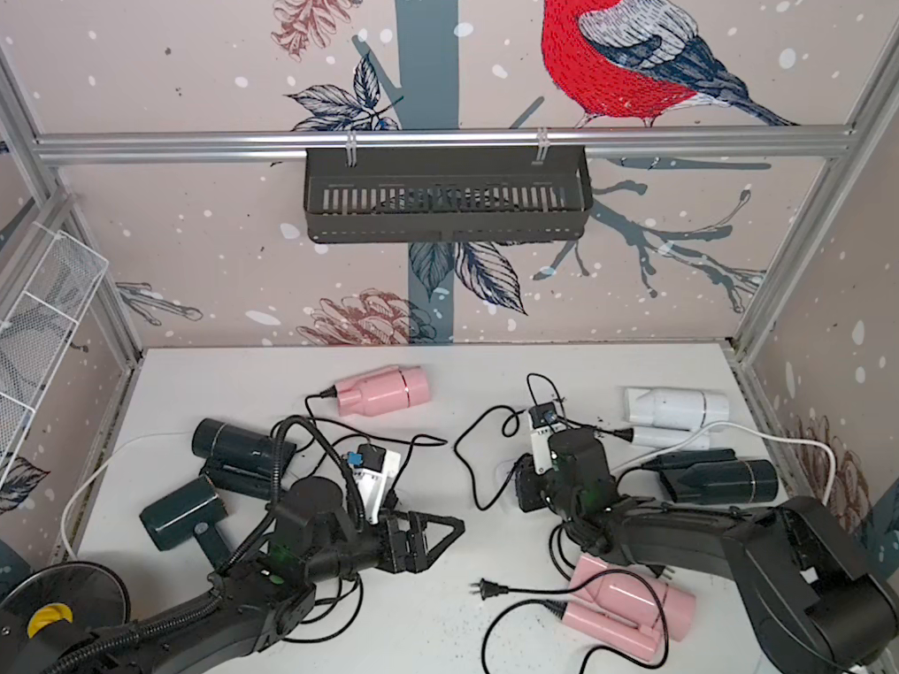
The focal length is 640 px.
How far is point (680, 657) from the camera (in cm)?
83.7
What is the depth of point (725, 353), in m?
1.232
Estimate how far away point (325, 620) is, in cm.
89.6
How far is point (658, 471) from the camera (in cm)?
103.0
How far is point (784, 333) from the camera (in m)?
1.169
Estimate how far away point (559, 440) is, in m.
0.791
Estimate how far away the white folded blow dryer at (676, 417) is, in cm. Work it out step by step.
Edge pixels: (624, 417), (729, 417)
Actual span ≈ 16.7 cm
Span in pixels = 729 − 624 = 105 px
Depth = focal length × actual span ÷ span in pixels = 640 × 16.7 ÷ 105 = 101.8 cm
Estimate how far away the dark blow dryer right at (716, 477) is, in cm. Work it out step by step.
Edge pixels: (658, 477), (775, 477)
Actual span ≈ 17.0 cm
Span in pixels = 775 − 658 = 117 px
Depth = focal length × actual span ÷ span in pixels = 640 × 17.0 ÷ 117 = 93.0 cm
